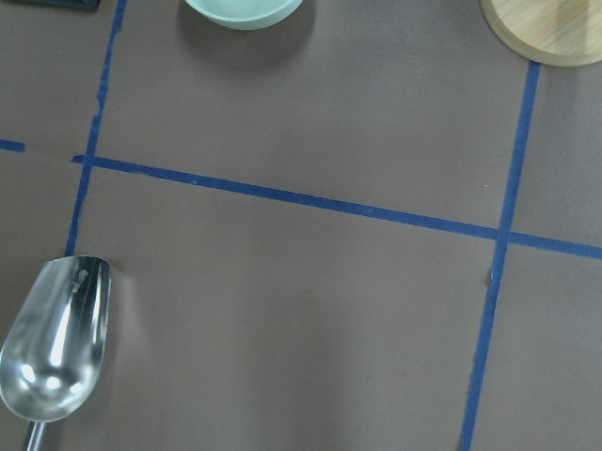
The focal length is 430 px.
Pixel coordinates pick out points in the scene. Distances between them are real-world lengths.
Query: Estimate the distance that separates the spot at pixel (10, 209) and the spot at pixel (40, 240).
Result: About 1.9 inches.
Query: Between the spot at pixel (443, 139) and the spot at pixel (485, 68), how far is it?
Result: About 3.0 inches.
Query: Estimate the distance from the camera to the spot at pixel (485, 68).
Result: About 15.6 inches.
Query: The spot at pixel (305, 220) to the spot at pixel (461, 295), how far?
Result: About 6.2 inches.
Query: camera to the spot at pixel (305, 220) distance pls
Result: About 16.1 inches.
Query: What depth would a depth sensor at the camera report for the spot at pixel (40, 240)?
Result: About 17.3 inches.
